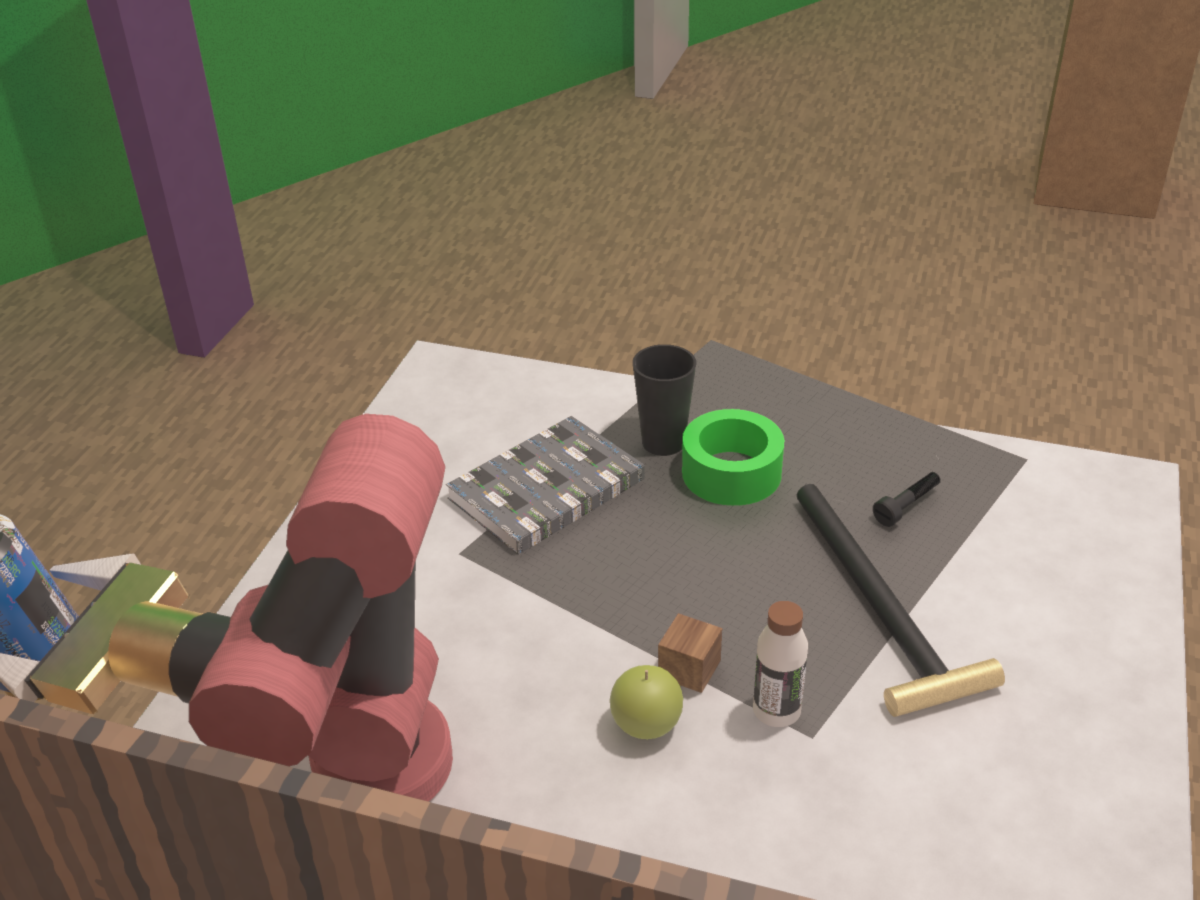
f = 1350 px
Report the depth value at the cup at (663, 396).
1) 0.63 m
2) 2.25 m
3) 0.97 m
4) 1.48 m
4)
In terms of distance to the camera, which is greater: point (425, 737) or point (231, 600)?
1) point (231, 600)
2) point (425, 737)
1)
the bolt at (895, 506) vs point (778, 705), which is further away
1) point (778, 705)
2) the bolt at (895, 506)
2)
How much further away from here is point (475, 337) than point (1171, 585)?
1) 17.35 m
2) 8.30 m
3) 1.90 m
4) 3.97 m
3)
